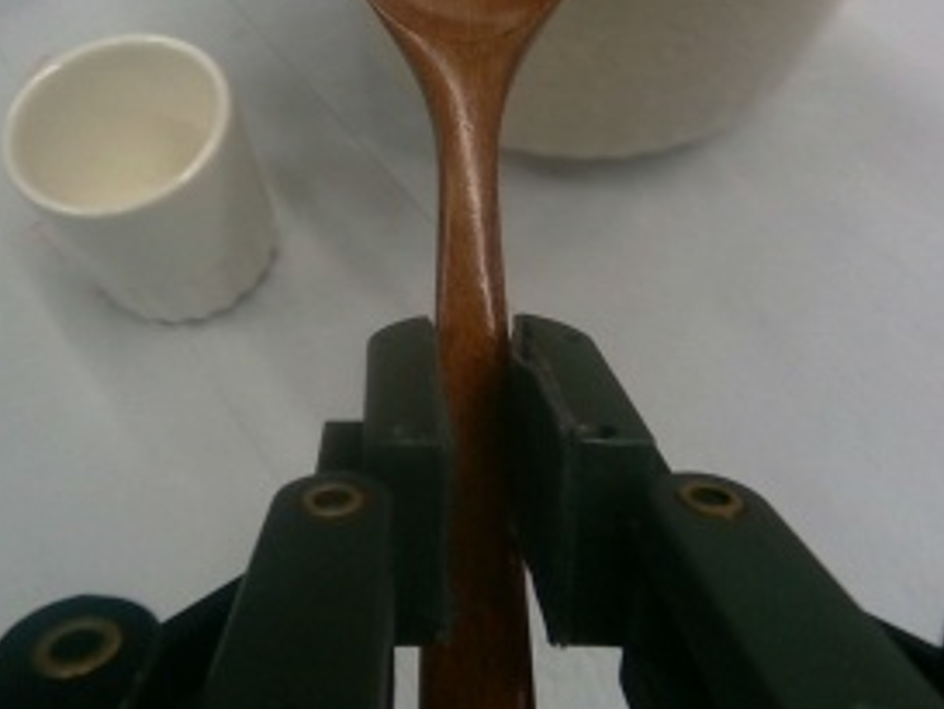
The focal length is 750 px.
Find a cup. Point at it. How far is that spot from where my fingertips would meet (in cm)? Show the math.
Where the fingertips would meet: at (465, 395), depth ≈ 11.2 cm
Cup: at (129, 160), depth ≈ 24.2 cm
Forward = object depth - fingertip depth = 24.2 - 11.2 = 13.0 cm
Right of the fingertips ≈ -9.8 cm
Down from the fingertips ≈ -6.6 cm
Straight-line distance = √(forward² + right² + down²) = √(13.0² + (-9.8)² + (-6.6)²) = 17.6 cm
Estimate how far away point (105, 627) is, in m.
0.060
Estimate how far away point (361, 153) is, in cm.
27.6
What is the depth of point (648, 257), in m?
0.249
